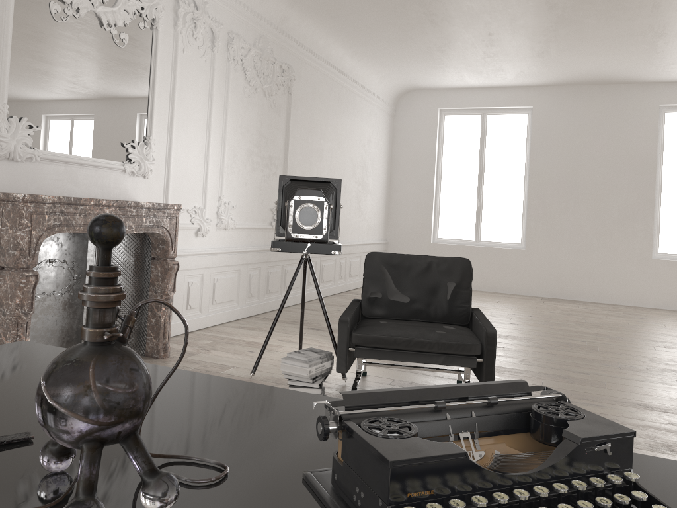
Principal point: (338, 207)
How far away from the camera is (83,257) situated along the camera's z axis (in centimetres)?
460

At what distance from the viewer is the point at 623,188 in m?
10.1

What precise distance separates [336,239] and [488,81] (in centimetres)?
688

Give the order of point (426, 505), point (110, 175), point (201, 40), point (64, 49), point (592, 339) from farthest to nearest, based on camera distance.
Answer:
point (592, 339)
point (201, 40)
point (110, 175)
point (64, 49)
point (426, 505)

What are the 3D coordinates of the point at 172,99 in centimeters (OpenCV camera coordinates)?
(-151, -98, 532)

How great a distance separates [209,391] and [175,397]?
0.07 meters

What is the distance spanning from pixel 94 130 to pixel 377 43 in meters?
5.17

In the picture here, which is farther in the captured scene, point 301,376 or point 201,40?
point 201,40

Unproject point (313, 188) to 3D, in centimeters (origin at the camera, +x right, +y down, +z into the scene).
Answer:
(-19, -15, 457)

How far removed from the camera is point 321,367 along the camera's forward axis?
3558 millimetres

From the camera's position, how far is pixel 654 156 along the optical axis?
9938mm

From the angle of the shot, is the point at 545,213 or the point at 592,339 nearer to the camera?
the point at 592,339

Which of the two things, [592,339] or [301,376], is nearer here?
[301,376]

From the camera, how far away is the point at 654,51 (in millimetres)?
8264

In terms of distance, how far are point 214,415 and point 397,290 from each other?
3.46 m

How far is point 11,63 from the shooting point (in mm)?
3826

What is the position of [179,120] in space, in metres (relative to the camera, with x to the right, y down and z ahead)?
(-1.48, -0.81, 5.45)

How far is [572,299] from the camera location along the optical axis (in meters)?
10.3

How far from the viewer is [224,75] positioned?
610cm

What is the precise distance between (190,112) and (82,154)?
140cm

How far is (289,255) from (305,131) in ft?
5.62

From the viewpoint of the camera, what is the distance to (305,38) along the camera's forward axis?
25.4ft

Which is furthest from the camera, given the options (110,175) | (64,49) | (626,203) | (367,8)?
(626,203)
